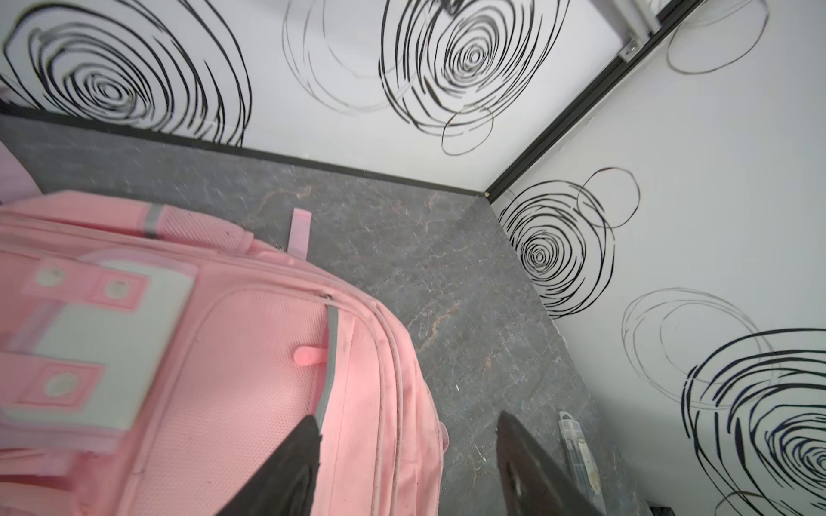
What lateral offset separates the pink buckle located at (84, 285) from the gripper's fingertips? (in inches) Round it.
left by 8
How far back from the lens is the pink buckle located at (84, 285)? (in inches) Round it.
8
What lateral correction lines the TCP up with the pink strap located at (299, 230)? (in inches) Round it.
left by 6
Depth of the pink strap located at (299, 230) from the viewer? (in inches) Round it.
16
